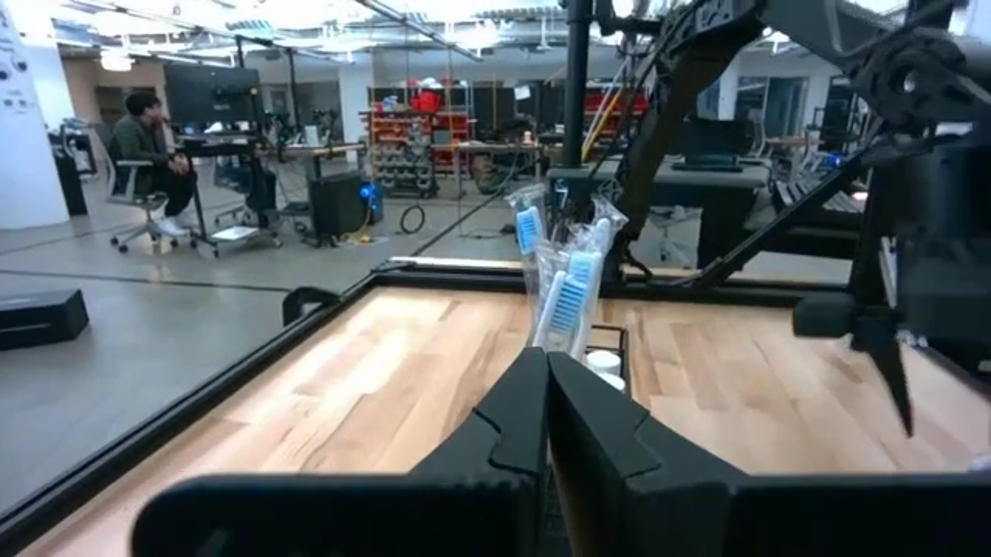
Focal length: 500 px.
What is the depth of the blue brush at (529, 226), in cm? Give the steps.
True size ~ 3.3 cm
Opposite edges: (527, 209), (532, 252)
Size in pixels = sqrt((532 - 527)**2 + (252 - 209)**2) = 43 px
Depth = focal length * true size / size in pixels = 500 * 3.3 / 43 = 38.4 cm
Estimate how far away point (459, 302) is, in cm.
80.6
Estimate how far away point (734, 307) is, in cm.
76.6
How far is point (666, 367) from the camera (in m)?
0.587
